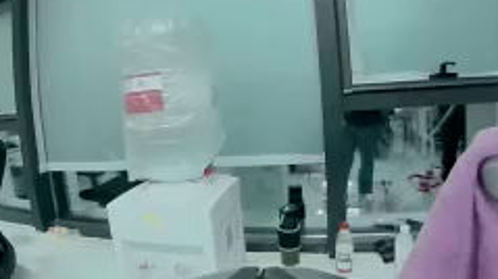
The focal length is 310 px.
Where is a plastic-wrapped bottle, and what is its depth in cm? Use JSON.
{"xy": [171, 119], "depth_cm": 76.4}
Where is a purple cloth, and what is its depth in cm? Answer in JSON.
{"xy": [476, 246], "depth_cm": 16.2}
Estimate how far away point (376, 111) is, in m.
1.304
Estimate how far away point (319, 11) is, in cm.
120.3
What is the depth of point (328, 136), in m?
1.229
